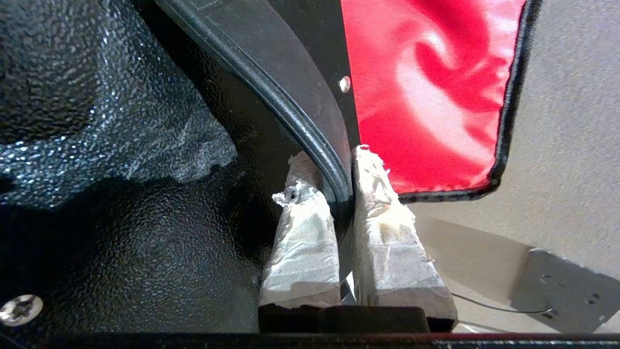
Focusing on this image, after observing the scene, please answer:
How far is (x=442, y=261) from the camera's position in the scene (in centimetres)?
48.4
